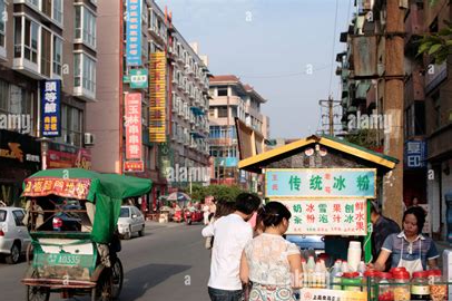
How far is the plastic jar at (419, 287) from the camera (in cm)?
530.5
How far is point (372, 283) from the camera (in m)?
5.457
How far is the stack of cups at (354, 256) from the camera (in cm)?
632.4
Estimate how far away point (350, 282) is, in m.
5.607
